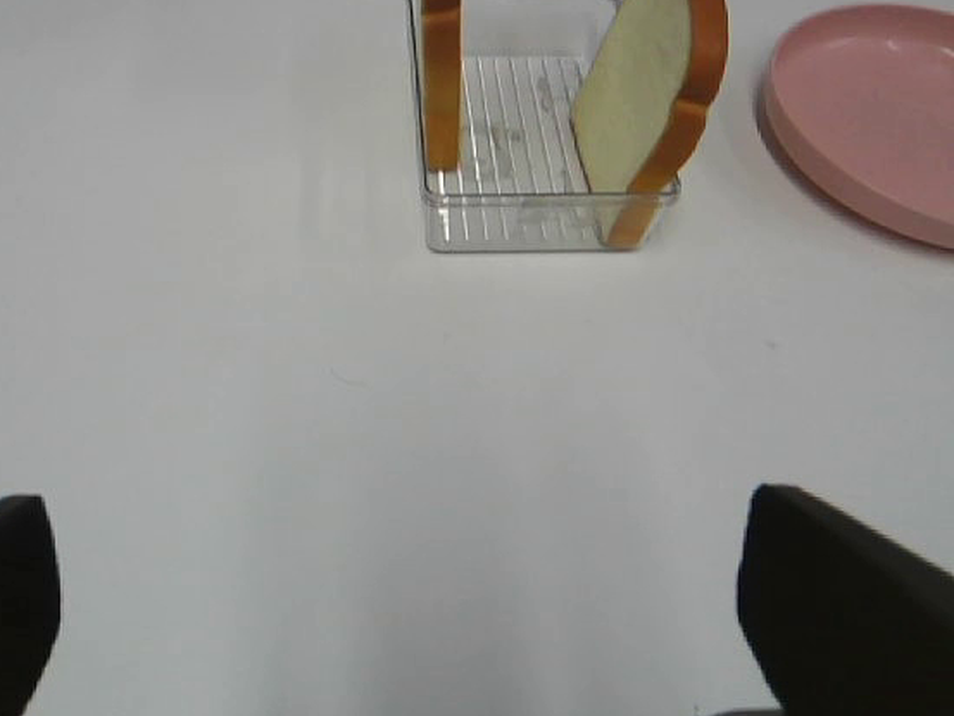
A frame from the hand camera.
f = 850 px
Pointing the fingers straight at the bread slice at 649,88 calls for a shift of 13.0 cm right and 3.2 cm up.
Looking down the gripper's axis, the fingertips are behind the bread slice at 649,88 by 33.7 cm.
